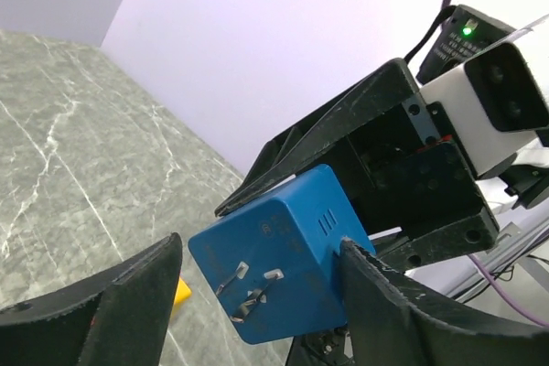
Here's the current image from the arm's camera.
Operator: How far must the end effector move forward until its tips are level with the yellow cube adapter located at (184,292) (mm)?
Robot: 74 millimetres
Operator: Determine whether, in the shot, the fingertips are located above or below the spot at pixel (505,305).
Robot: above
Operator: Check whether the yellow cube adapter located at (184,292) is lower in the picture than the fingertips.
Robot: yes
